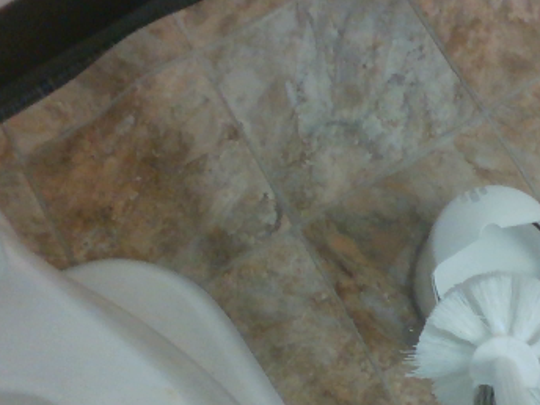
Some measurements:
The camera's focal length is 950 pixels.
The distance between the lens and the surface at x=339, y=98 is 86 cm.
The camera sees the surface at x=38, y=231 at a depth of 90 cm.
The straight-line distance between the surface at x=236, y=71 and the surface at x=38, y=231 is 23 cm.
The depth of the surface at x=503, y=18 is 84 cm.
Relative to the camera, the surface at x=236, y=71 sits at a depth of 89 cm.
